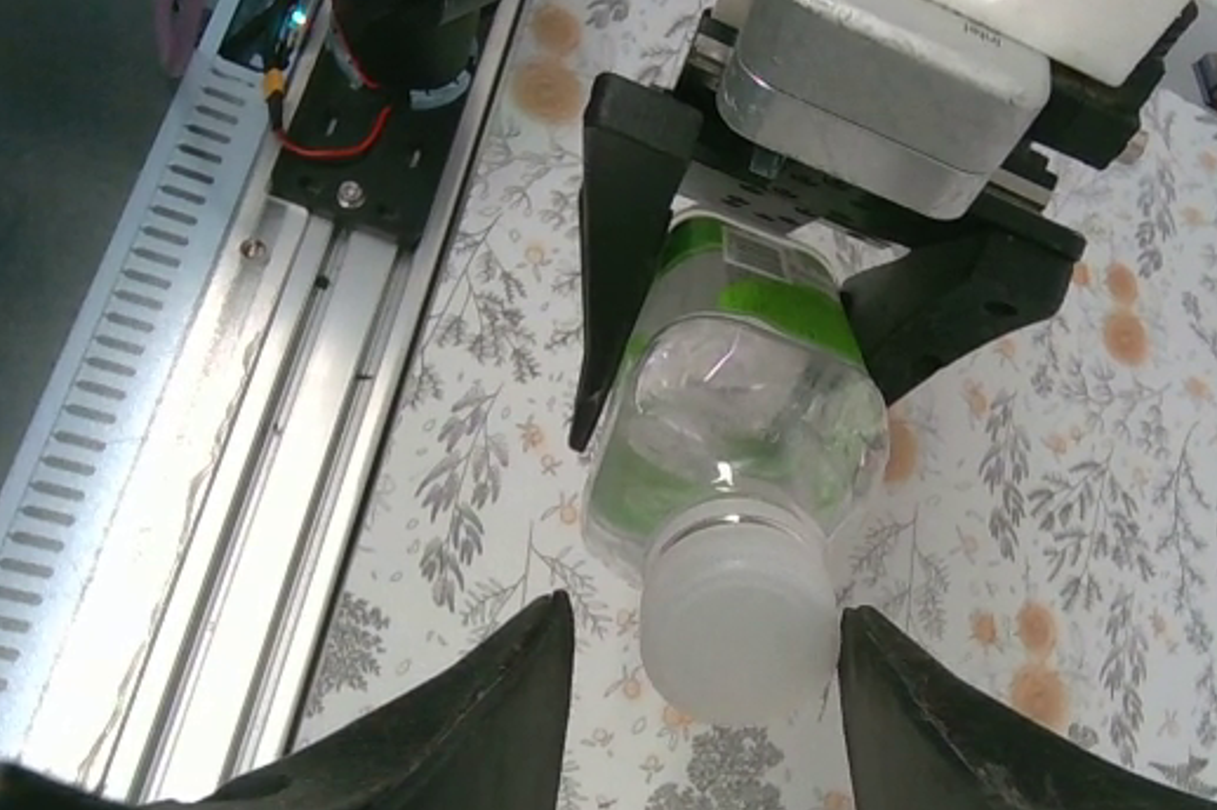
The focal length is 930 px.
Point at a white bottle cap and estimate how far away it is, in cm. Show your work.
Position in the image: (740, 596)
Opposite edges: (740, 500), (740, 724)
Size in the image = 724 - 500 = 224 px
Physical size: about 3.8 cm
Distance = focal length * physical size / size in the image = 930 * 3.8 / 224 = 15.8 cm
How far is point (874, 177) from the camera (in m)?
0.138
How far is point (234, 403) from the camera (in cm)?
40.3
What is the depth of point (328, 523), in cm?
40.8
